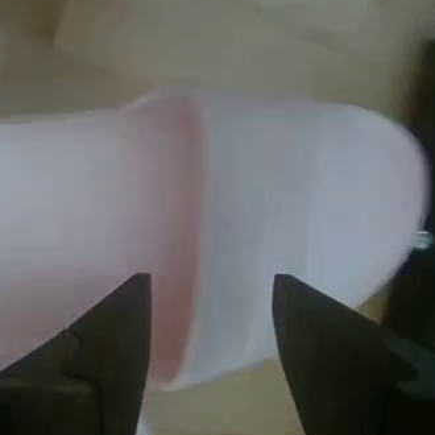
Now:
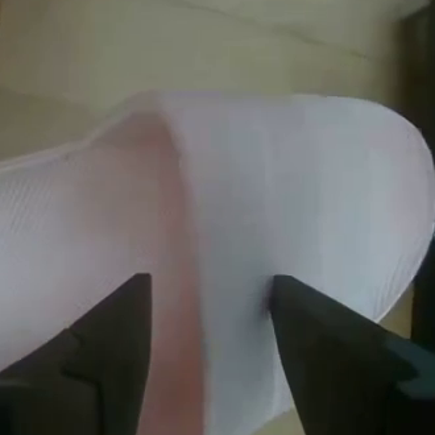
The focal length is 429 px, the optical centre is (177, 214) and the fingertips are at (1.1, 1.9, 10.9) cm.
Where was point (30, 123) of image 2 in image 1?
[80, 83]
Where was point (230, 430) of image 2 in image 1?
[205, 369]
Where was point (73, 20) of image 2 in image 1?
out of view
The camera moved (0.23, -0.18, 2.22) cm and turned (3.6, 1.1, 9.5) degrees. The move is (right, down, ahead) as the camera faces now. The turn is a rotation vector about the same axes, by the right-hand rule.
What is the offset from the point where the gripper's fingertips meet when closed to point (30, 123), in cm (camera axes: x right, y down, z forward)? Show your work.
Match in image 1: (80, 83)
Lens distortion: small
Corrected for the turn = (80, 83) rotated by (-3.6, -1.1, -9.5) degrees = (55, 129)
Disparity in x = 55 − 30 = 25 px
Pixels from centre = 55 − 177 = -122 px
Depth = (focal length × move right − pixels from centre × move ahead) ÷ disparity = (429 × 0.23 − (-122) × 2.22) ÷ 25 = (98.67 − (-270.84)) ÷ 25 = 369.51 ÷ 25 = 14.8 cm
Right of the camera = (x − centre x) × depth ÷ focal length = (30 − 177) × 14.8 ÷ 429 = -5.1 cm
Down from the camera = (y − centre y) × depth ÷ focal length = (123 − 214) × 14.8 ÷ 429 = -3.1 cm
From the fingertips = (right, down, depth) − fingertips = (-5.1, -3.1, 14.8) − (1.1, 1.9, 10.9) = (-6.2, -5.0, 3.9) cm
Between the fingers? no
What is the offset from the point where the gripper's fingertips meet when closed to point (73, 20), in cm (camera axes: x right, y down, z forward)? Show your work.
Match in image 1: out of view, so can't triangulate
Estimated depth ≈ 14.9 cm
Right of the camera = (x − centre x) × depth ÷ focal length = (73 − 177) × 14.9 ÷ 429 = -3.6 cm
Down from the camera = (y − centre y) × depth ÷ focal length = (20 − 214) × 14.9 ÷ 429 = -6.7 cm
From the fingertips = (right, down, depth) − fingertips = (-3.6, -6.7, 14.9) − (1.1, 1.9, 10.9) = (-4.7, -8.6, 4.0) cm
Between the fingers? no
